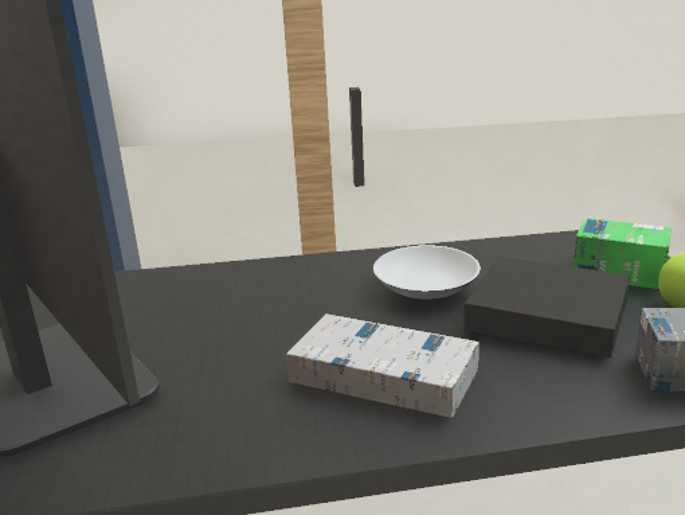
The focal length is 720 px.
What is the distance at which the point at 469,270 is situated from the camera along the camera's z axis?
99.0 centimetres

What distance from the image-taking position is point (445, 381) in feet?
2.359

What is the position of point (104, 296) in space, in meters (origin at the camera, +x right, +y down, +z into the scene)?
(-0.165, 0.028, 0.527)

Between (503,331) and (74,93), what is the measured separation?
560mm

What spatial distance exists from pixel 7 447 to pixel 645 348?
651 mm

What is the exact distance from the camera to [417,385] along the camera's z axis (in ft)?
2.380

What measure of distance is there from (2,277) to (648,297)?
0.759 m

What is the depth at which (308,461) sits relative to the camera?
2.228ft

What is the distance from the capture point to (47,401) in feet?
2.560

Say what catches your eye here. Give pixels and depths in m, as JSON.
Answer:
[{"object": "monitor", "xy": [12, 149], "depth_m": 0.634}, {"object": "box", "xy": [623, 249], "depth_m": 0.947}, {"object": "bowl", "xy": [426, 270], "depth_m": 1.027}]

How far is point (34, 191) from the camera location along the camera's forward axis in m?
0.613

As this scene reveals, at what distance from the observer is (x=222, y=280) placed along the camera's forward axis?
3.432 feet

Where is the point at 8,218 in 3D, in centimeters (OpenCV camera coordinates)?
(-31.6, -3.7, 72.9)

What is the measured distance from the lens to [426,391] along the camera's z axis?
723 millimetres
